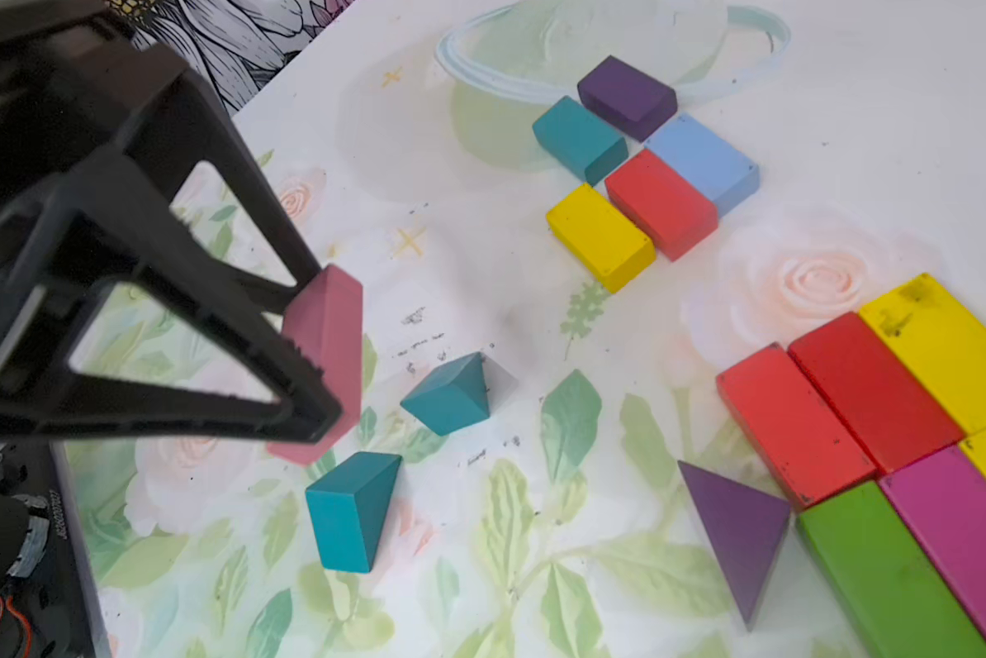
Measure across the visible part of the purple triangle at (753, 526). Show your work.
Physical size ≈ 2.9 cm
Opposite edges: (710, 544), (792, 510)
Size in pixels = √((792 - 710)² + (544 - 510)²) = 89 px
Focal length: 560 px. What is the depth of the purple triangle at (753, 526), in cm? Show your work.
Distance = focal length · physical size / size in pixels = 560 · 2.9 / 89 = 18.2 cm
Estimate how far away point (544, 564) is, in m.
0.240
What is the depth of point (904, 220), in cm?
24.7
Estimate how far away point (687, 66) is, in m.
0.338
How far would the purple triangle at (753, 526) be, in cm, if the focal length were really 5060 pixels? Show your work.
Distance = focal length · physical size / size in pixels = 5060 · 2.9 / 89 = 164.9 cm
